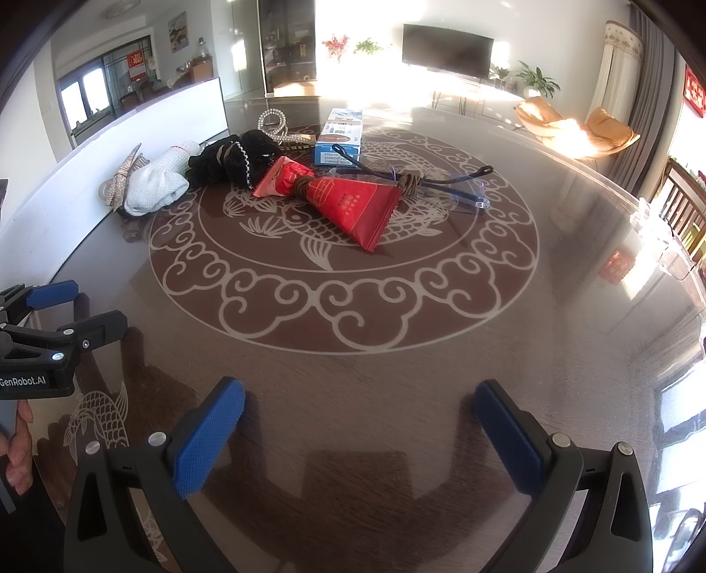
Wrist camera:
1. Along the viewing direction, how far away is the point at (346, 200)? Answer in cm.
16.0 centimetres
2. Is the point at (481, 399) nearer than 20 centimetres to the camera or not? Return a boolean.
true
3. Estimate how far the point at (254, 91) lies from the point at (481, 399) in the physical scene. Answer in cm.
449.3 centimetres
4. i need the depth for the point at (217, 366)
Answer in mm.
117 millimetres
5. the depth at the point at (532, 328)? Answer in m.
0.130 metres
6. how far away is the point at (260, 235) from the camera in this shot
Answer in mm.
172 millimetres
